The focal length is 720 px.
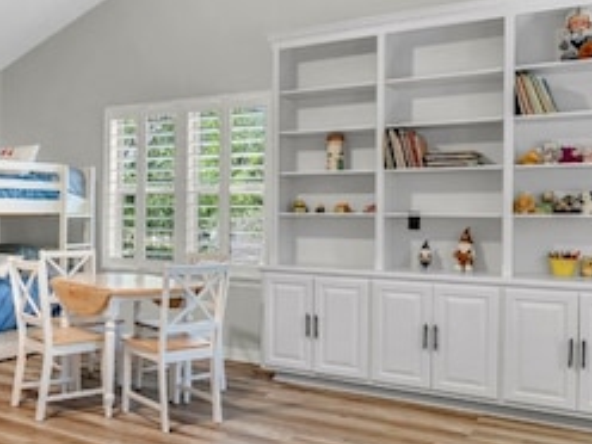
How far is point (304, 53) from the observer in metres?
5.43

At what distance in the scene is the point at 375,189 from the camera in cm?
500

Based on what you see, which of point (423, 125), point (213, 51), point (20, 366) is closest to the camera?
point (20, 366)

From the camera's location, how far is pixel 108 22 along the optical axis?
6.21m

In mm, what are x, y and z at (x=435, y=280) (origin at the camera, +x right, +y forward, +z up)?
(806, 4636, -355)

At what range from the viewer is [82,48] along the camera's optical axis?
20.8 ft

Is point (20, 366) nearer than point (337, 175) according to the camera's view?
Yes

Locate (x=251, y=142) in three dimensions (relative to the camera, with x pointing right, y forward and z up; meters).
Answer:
(-0.37, 5.62, 0.63)

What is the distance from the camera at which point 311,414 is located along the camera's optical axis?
4.37m

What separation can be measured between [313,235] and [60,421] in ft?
7.73

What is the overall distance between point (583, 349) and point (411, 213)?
1.23 metres

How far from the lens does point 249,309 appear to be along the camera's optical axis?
569cm

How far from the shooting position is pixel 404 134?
4914 mm

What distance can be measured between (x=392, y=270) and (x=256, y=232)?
122 centimetres

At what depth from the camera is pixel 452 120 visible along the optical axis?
4848 millimetres

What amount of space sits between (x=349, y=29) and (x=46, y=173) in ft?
8.78

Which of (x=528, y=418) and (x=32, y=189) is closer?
(x=528, y=418)

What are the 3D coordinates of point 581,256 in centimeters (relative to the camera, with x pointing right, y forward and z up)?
(163, 467, -20)

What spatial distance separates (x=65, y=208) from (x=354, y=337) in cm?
262

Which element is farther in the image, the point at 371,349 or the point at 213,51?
the point at 213,51

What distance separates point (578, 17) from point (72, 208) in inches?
154

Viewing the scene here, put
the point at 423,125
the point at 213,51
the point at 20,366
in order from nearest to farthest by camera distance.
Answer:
the point at 20,366 → the point at 423,125 → the point at 213,51

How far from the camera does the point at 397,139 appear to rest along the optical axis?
4.90 meters
